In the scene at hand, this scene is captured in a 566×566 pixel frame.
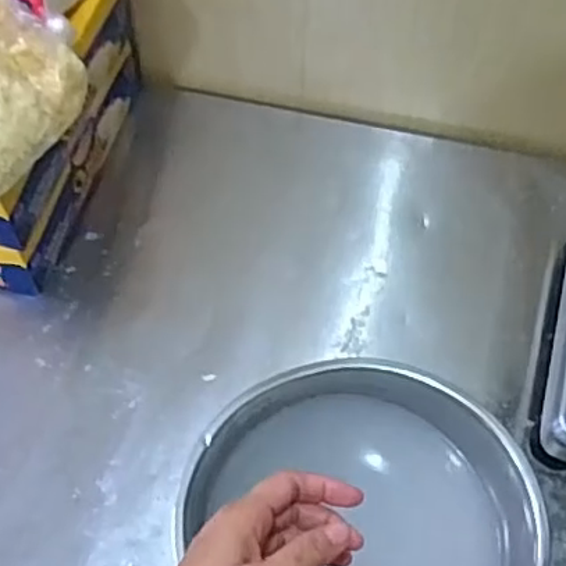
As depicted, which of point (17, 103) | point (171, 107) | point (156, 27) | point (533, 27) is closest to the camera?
point (17, 103)

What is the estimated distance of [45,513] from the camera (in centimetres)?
64.0

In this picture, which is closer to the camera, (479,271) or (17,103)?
(17,103)

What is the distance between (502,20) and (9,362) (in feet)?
1.76

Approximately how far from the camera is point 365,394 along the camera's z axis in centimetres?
64.0

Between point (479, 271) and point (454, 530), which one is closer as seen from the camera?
point (454, 530)

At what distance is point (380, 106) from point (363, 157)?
0.06 metres

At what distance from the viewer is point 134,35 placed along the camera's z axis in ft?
2.84

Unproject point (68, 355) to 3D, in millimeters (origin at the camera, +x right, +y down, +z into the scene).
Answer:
(-198, 67, 726)

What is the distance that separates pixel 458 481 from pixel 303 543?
10.28 inches

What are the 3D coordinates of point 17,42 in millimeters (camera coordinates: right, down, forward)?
(-208, -186, 640)

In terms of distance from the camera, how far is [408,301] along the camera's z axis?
768 millimetres

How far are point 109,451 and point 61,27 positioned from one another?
0.35 metres

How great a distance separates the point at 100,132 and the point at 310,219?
0.746 feet

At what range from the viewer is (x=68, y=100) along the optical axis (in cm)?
64.4

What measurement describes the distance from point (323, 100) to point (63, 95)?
33.0 centimetres

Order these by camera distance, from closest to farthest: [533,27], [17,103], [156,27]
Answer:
[17,103] → [533,27] → [156,27]

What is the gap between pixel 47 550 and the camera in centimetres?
62.5

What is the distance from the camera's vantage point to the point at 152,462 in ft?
2.20

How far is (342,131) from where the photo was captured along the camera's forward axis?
0.88m

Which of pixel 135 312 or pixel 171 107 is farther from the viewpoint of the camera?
pixel 171 107

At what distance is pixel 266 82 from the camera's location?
34.96 inches

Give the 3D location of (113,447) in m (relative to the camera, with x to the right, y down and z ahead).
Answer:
(-0.147, 0.142, 0.676)
